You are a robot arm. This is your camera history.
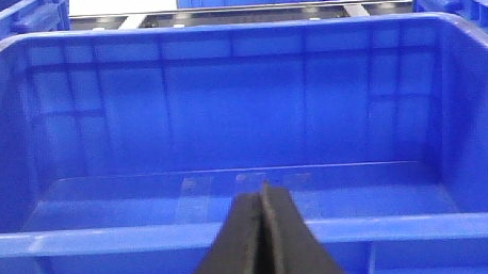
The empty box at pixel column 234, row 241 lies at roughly 9 centimeters from the camera.
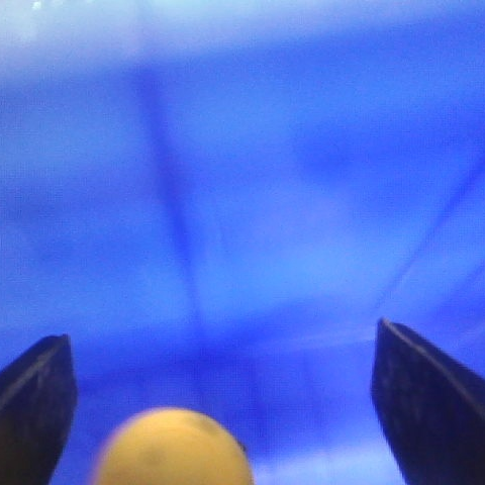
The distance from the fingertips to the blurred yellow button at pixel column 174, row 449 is 3 centimeters.
